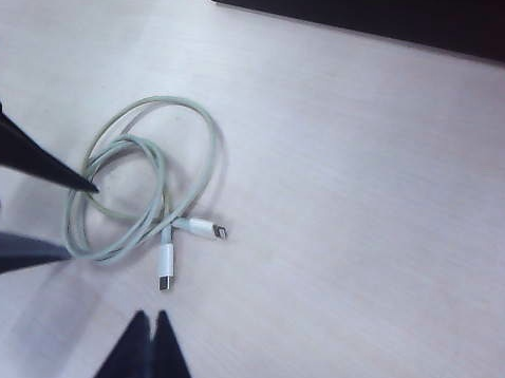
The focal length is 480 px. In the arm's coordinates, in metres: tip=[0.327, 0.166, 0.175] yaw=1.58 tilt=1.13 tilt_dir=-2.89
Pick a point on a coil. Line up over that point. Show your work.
Coil: at (162, 99)
Spot straight below the gripper: (329, 370)
Gap right in the image ≈ -0.088 m
Gap up in the image ≈ 0.155 m
Image right, in the arm's axes = (cos(yaw), sin(yaw)) = (cos(1.58), sin(1.58)) = (-0.009, 1.000)
Image up, in the arm's axes = (-sin(yaw), cos(yaw)) = (-1.000, -0.009)
Move = gap right · image right + gap up · image up = -0.088 · (-0.009, 1.000) + 0.155 · (-1.000, -0.009) = (-0.154, -0.089) m
New position = tip + move = (0.327, 0.166) + (-0.154, -0.089) = (0.173, 0.077) m
Length of the move = √((-0.154)² + (-0.089)²) = 0.178 m
Lined up before moving (within 0.02 m)? 0.178 ≥ 0.02, so no
